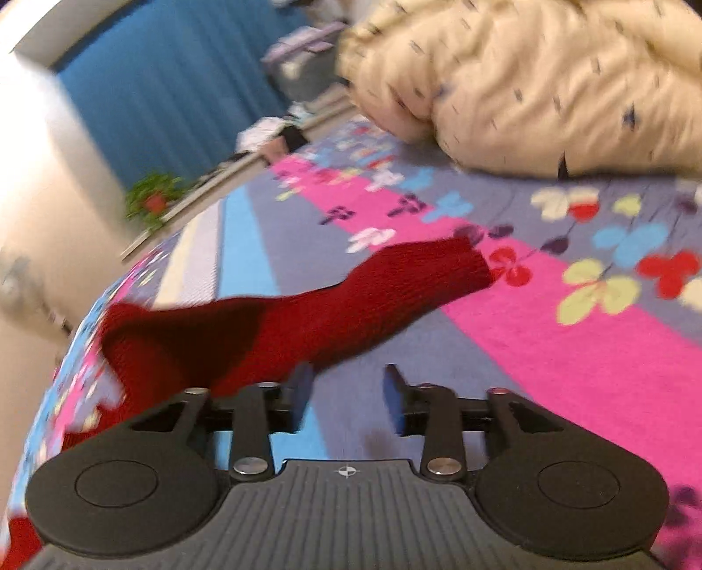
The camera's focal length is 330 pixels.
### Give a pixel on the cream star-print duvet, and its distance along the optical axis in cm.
(548, 79), 24.7 centimetres

